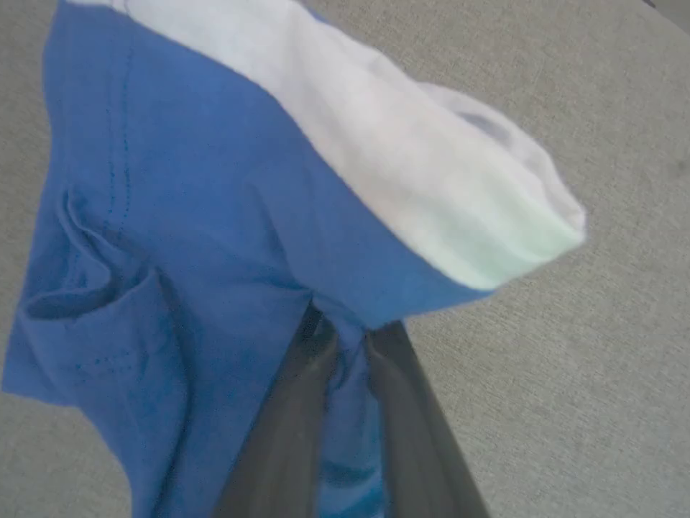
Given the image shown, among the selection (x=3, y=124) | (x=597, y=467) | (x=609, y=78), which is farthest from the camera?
(x=609, y=78)

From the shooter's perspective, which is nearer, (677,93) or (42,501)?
(42,501)

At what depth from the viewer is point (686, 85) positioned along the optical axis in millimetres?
221

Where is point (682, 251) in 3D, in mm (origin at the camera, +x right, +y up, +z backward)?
(195, 4, -203)

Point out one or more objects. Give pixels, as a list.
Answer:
- blue fabric (200, 216)
- white band (422, 173)

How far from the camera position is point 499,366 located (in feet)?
0.592

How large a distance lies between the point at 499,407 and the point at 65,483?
0.216m

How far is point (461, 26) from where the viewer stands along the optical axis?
193mm

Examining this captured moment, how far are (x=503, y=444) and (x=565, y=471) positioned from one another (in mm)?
39

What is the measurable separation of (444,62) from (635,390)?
20.5cm

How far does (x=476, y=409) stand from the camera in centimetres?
17.8

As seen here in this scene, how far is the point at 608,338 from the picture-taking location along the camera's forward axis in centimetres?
19.0

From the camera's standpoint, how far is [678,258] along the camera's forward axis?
20.2cm

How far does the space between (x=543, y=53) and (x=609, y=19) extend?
2.48 inches

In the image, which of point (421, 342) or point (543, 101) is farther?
point (543, 101)

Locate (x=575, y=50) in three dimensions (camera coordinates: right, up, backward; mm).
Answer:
(135, 122, -206)

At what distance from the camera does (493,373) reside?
0.180 meters

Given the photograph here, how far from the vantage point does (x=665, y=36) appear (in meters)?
0.226
